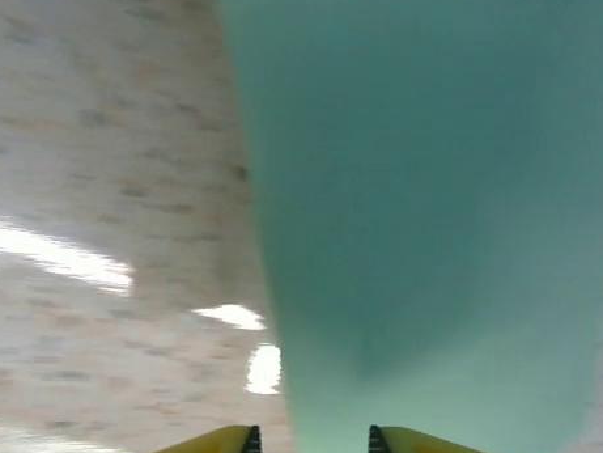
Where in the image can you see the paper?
(450, 203)

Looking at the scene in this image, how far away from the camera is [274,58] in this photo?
0.324 feet

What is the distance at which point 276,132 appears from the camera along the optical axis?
10.4 centimetres

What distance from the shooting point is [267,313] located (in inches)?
4.65

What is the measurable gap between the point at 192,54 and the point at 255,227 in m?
0.04

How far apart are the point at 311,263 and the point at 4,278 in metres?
0.06

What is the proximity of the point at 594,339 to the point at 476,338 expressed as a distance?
3.7 cm

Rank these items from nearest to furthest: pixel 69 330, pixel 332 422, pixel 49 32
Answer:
pixel 49 32 < pixel 69 330 < pixel 332 422

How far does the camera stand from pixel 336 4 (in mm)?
97

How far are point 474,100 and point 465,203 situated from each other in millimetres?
23

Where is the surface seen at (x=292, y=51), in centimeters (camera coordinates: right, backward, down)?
(-0.2, -9.9, -3.3)

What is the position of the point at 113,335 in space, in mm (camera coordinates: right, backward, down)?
(-42, -113, 24)

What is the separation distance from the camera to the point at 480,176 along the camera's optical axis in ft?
0.38

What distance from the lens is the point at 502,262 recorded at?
125 millimetres

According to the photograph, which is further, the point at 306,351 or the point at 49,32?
the point at 306,351

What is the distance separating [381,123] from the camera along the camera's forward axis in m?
0.11

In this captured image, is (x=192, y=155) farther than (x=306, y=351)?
No

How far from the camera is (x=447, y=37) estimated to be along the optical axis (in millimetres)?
103
